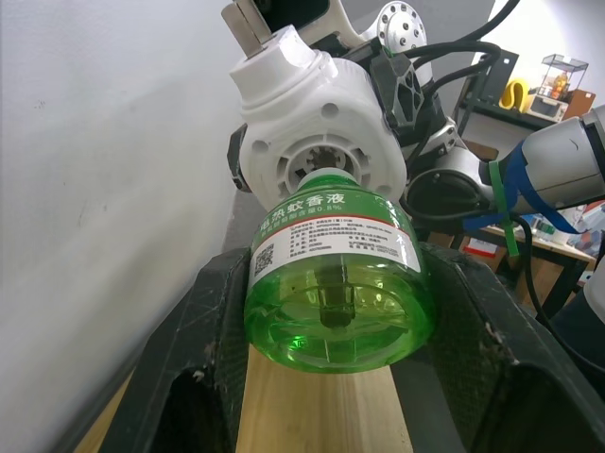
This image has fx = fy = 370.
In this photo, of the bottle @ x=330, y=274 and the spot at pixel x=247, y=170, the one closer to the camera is the bottle @ x=330, y=274.
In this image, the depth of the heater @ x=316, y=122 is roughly 12 centimeters.
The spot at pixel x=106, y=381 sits 35 centimeters from the camera.
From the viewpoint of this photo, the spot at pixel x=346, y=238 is 8 centimeters away.
